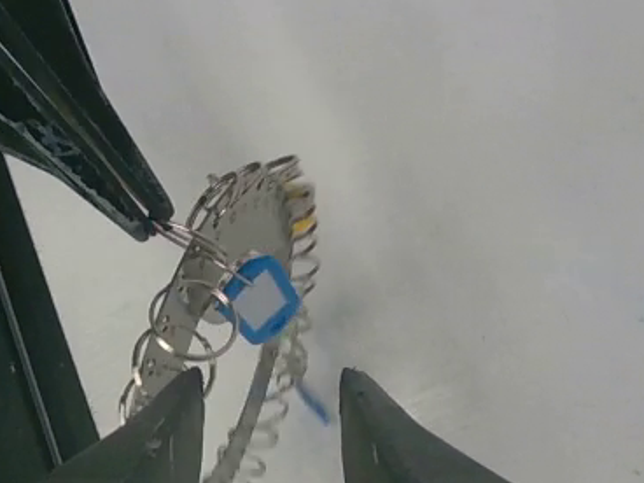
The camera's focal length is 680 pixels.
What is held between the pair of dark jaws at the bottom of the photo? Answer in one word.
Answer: Nothing
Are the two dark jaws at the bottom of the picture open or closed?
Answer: Open
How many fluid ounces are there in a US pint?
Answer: 16 fluid ounces
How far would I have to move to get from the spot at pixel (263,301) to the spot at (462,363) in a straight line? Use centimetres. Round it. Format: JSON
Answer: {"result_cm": 21}
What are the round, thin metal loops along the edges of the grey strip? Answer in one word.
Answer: Rings
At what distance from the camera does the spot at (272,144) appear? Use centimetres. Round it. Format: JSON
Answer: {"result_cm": 43}
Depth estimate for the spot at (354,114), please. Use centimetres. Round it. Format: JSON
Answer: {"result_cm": 43}
